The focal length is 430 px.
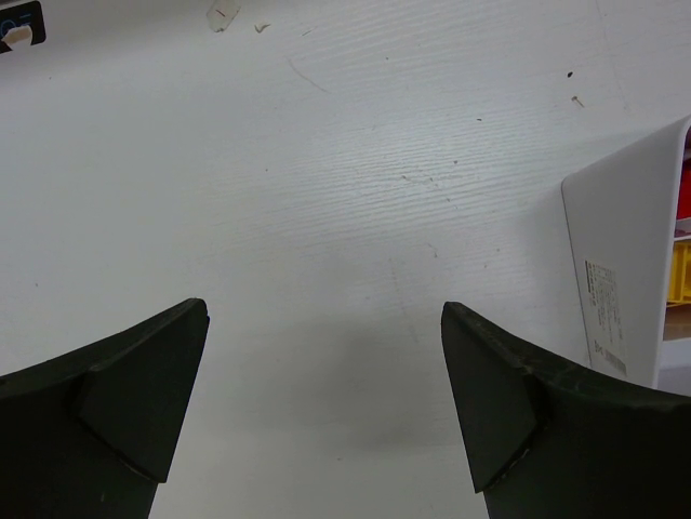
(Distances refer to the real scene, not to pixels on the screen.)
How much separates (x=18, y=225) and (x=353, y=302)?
11.52 inches

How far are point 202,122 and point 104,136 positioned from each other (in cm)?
8.6

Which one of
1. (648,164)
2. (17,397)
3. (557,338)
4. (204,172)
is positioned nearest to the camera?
(17,397)

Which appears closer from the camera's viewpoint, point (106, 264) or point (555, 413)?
point (555, 413)

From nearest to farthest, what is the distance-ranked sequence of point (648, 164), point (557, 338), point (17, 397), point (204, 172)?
point (17, 397) → point (648, 164) → point (557, 338) → point (204, 172)

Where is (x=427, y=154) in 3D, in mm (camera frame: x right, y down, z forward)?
(59, -76, 306)

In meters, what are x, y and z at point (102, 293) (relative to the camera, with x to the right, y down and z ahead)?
(-0.201, 0.028, 0.344)

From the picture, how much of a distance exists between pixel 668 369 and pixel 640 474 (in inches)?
11.62

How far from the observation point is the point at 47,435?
69mm

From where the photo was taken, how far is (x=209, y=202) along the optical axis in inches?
12.94

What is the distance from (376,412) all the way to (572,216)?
0.19m

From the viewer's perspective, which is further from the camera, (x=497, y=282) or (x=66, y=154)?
(x=66, y=154)

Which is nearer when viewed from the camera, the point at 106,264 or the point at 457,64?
the point at 457,64

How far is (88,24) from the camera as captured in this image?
33.8cm

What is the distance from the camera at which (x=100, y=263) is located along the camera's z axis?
0.34 meters

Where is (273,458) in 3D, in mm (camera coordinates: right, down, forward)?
(-57, 156, 328)

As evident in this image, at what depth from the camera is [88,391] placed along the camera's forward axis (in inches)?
3.18

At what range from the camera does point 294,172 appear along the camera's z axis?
31.9 centimetres

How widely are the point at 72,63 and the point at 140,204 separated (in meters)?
0.13

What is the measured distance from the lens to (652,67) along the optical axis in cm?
28.5

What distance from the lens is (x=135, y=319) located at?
0.34 m

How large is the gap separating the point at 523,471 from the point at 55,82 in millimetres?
423

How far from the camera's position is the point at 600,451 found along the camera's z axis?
0.06 meters
